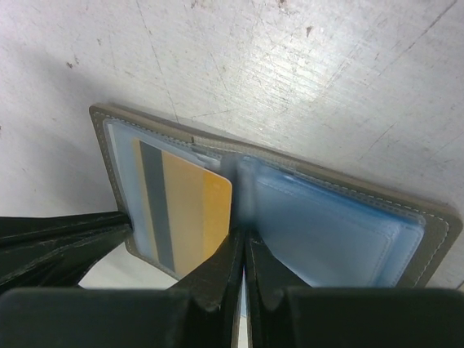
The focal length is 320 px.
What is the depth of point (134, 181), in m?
0.157
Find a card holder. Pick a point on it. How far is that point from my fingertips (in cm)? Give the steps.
Where the fingertips would meet: at (243, 235), depth ≈ 14.9 cm
Card holder: at (342, 236), depth ≈ 12.0 cm
Forward = object depth - fingertip depth = 12.0 - 14.9 = -2.9 cm
Right of the fingertips ≈ 3.7 cm
Down from the fingertips ≈ -0.3 cm
Total distance = √(forward² + right² + down²) = √((-2.9)² + 3.7² + (-0.3)²) = 4.7 cm
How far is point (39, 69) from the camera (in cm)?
15.8
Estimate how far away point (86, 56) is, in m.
0.141
